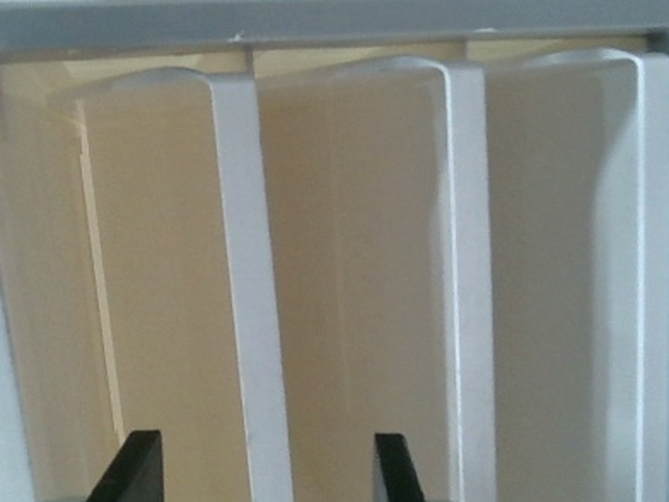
point (x=546, y=210) distance to camera:
222mm
est. distance point (x=299, y=286) to the drawer fronts at (x=250, y=335):
58mm
foreground pick, point (x=586, y=214) vs the drawer fronts at (x=250, y=335):
The drawer fronts at (x=250, y=335)
viewer distance to point (x=195, y=93):
172mm
point (x=610, y=212) distance from viewpoint:
228mm
distance from camera to point (x=639, y=342):
227mm
measured depth of point (x=299, y=286):
228mm
point (x=261, y=357) distance from viewpoint:
174mm
